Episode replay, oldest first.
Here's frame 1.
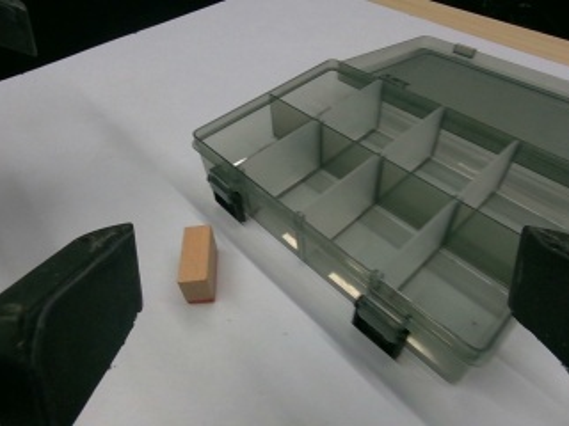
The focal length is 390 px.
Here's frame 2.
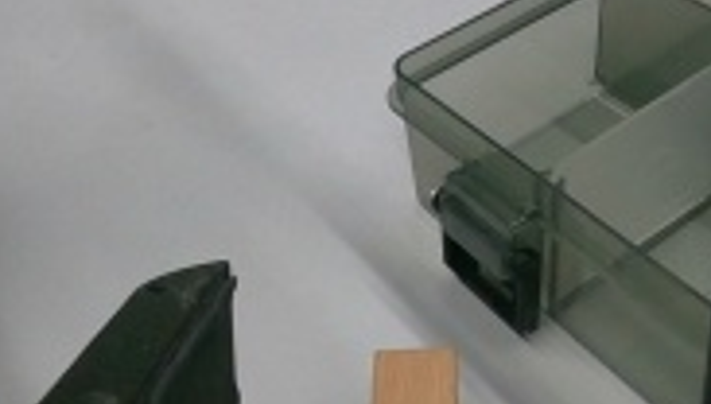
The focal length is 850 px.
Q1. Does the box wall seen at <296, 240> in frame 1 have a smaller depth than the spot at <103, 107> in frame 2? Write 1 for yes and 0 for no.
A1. 1

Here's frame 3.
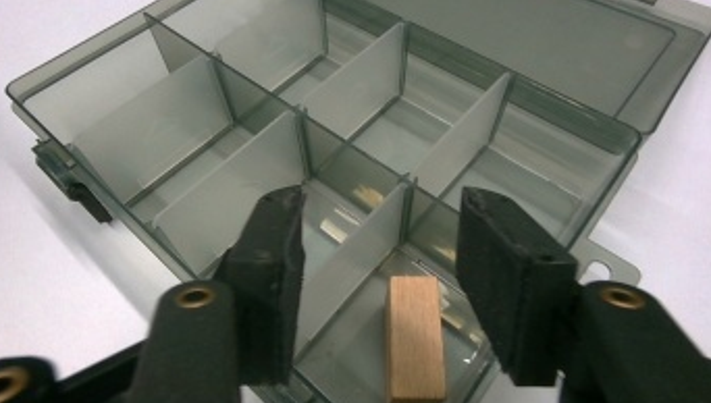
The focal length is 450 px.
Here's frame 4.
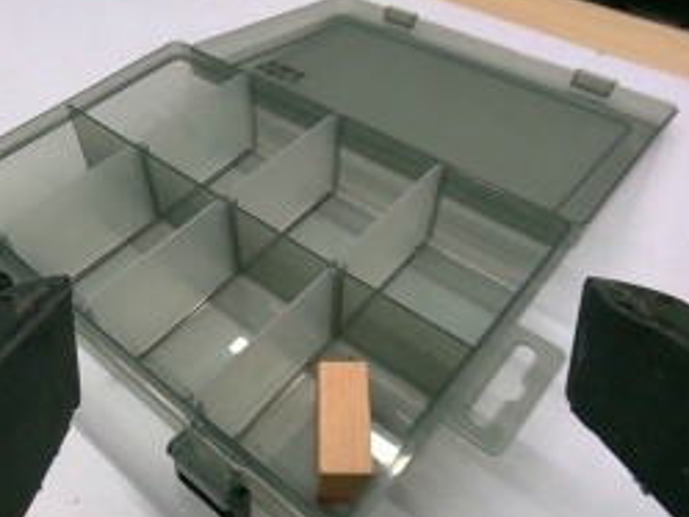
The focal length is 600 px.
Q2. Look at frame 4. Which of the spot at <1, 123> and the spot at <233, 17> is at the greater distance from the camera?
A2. spot at <233, 17>

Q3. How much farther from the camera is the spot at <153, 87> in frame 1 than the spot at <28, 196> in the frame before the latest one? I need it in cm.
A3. 17.2

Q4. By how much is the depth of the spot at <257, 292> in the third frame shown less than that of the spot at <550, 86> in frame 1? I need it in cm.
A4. 24.9

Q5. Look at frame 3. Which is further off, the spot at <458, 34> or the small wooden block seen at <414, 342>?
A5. spot at <458, 34>

